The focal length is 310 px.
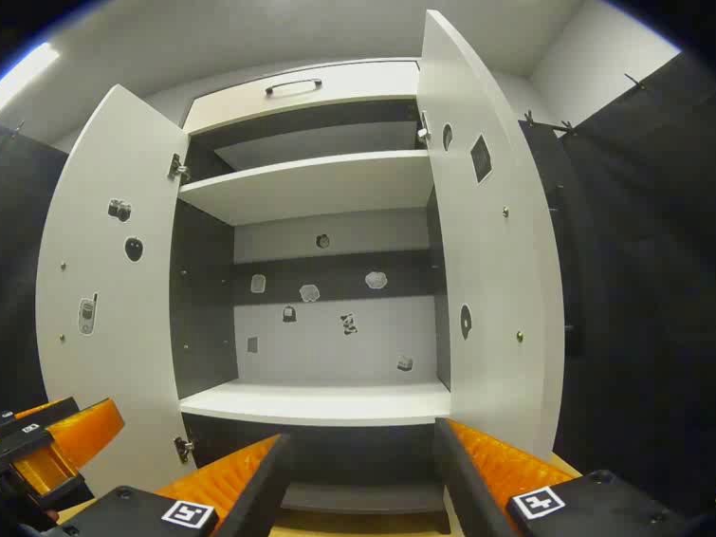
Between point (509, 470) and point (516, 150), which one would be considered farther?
point (516, 150)

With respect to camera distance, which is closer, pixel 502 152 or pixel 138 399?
pixel 502 152

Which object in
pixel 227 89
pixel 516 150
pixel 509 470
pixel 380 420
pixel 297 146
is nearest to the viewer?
pixel 509 470

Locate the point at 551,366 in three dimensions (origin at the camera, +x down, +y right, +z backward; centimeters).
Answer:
(6.8, 12.7, -15.8)

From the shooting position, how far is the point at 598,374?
0.80 metres

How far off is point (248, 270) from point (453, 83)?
685 millimetres

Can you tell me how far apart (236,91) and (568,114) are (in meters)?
1.74

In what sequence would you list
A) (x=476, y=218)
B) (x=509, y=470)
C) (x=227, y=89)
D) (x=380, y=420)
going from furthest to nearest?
(x=227, y=89), (x=380, y=420), (x=476, y=218), (x=509, y=470)

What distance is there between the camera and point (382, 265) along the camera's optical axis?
0.76 m

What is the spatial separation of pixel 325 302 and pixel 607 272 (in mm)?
1013

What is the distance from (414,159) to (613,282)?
0.92 meters

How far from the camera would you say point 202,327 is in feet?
1.94

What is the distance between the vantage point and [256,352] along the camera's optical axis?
742mm

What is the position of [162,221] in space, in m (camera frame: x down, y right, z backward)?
(-0.107, -0.348, -0.458)

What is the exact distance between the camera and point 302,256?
2.549 feet

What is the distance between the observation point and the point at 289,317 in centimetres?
75.6

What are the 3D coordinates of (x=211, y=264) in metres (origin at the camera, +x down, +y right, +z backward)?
(-0.019, -0.342, -0.655)

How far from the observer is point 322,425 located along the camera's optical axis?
438 mm

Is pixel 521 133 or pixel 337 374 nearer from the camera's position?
pixel 521 133

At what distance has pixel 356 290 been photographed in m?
0.76

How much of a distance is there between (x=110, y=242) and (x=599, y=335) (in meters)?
1.39

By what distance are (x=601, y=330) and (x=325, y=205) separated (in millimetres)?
1068

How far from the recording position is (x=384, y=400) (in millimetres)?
531
